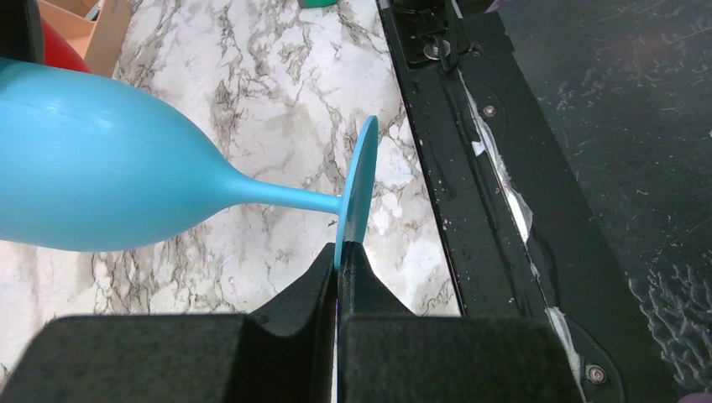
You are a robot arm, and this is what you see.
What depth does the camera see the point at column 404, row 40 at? approx. 416 mm
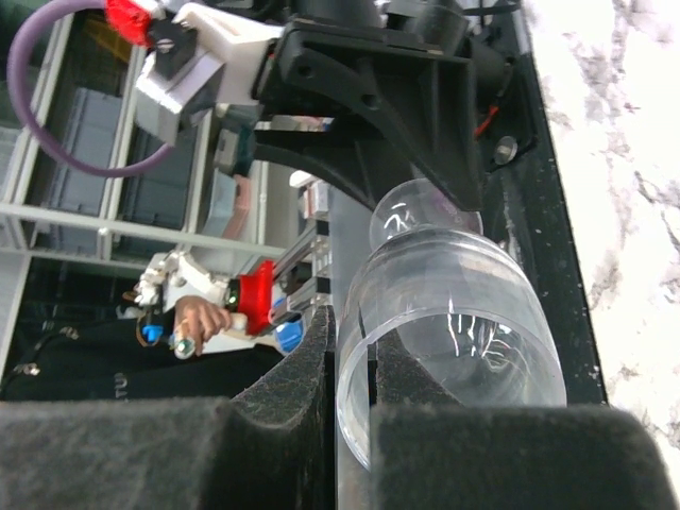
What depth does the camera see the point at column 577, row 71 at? approx. 404 mm
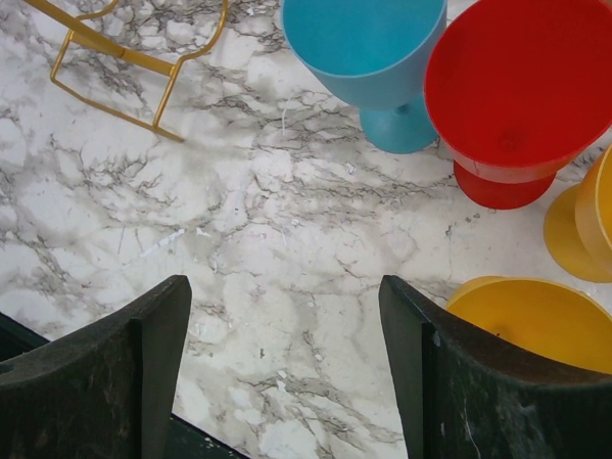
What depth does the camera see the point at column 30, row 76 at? approx. 537 mm
